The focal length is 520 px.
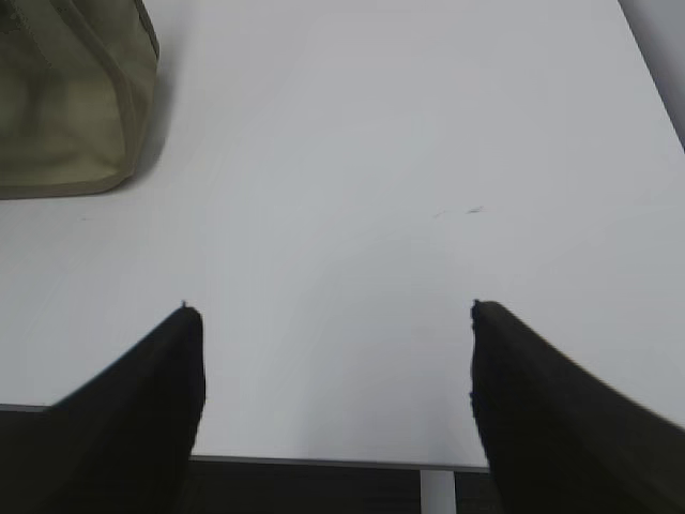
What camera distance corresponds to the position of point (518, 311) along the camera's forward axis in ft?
1.15

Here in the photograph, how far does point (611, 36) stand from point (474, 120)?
181 millimetres

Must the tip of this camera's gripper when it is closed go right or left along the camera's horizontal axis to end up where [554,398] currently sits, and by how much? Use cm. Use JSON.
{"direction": "right", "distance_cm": 3.3}

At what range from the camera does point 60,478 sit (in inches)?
2.46

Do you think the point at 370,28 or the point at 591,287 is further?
the point at 370,28

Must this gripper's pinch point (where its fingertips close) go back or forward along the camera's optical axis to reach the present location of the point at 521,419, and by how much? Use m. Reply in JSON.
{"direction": "back", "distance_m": 0.029}

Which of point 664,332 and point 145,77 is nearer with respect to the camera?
point 664,332

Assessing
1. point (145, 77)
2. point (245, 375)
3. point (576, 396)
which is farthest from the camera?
point (145, 77)

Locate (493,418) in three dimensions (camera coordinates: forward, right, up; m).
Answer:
(0.105, 0.030, -0.036)

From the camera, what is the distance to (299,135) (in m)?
0.44

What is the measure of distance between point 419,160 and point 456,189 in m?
0.04

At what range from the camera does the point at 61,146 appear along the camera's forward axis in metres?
0.39

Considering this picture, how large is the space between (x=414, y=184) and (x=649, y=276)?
175mm

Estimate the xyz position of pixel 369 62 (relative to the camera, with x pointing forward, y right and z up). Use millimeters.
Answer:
(487, 23, 162)

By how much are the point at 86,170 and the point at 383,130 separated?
0.23 m

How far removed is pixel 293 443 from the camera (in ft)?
1.00

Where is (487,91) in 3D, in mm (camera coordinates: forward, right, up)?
(466, 126, 129)

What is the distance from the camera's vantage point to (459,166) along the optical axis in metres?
0.42

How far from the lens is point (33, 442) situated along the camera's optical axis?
0.232ft

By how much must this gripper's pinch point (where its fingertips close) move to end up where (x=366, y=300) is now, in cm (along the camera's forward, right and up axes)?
(23.3, 1.6, -1.7)

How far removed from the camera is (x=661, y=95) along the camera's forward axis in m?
0.50

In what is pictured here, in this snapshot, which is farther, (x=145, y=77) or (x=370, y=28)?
(x=370, y=28)

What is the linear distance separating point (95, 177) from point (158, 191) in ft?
0.15

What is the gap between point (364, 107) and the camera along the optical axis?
0.46 metres

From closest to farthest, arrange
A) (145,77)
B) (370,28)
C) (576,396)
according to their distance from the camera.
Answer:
(576,396)
(145,77)
(370,28)

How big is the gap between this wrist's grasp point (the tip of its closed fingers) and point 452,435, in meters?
0.21

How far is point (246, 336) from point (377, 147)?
0.619 feet
